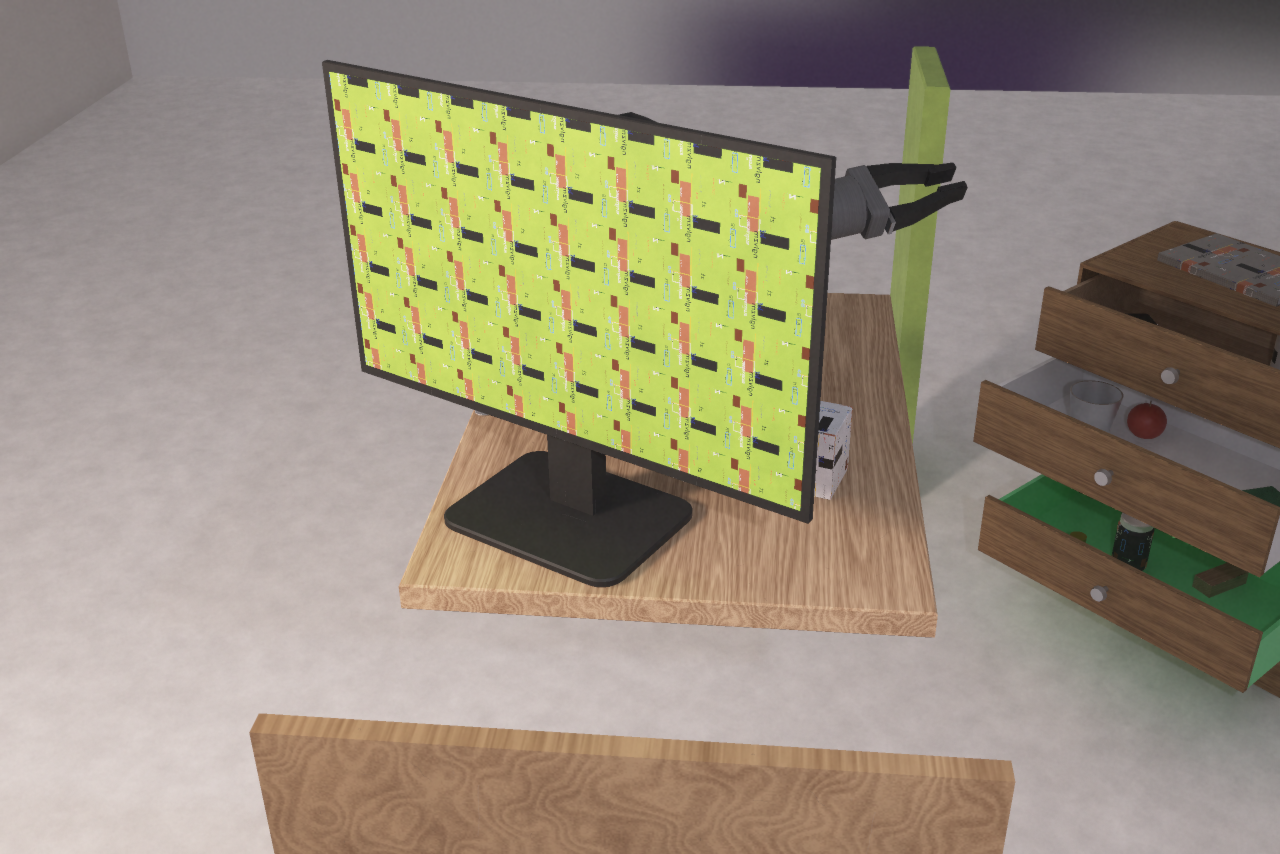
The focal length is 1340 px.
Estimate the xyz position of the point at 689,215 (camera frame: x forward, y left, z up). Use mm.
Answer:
(1133, -42, 179)

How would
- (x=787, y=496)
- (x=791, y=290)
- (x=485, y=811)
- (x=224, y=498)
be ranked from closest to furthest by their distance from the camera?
1. (x=485, y=811)
2. (x=791, y=290)
3. (x=787, y=496)
4. (x=224, y=498)

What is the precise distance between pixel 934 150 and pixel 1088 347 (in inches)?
19.08

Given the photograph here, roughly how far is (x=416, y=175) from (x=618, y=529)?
402mm

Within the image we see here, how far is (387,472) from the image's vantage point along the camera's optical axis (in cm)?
304.5

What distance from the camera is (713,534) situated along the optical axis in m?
1.361

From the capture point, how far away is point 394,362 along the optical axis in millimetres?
1433

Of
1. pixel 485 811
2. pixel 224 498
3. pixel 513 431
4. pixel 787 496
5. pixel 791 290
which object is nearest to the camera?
pixel 485 811

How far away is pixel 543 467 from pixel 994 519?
1.264m

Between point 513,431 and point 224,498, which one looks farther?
point 224,498

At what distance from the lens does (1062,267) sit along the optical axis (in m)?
4.017

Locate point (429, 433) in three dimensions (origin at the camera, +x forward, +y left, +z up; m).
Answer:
(3.196, 0.503, -0.016)

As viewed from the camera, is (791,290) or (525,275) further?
(525,275)

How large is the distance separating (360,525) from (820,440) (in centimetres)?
168.4

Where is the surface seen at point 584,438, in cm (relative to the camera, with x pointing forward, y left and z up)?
(132.0, 5.5, -1.1)

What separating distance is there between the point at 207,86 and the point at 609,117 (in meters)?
5.177

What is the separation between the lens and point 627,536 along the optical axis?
1.342 meters

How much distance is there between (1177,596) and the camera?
2.204 m

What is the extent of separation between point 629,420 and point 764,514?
8.14 inches

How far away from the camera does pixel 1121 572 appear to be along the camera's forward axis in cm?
227.7

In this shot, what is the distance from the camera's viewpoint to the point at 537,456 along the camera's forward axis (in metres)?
1.478

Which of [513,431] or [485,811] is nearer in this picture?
[485,811]

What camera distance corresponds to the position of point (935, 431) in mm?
3180
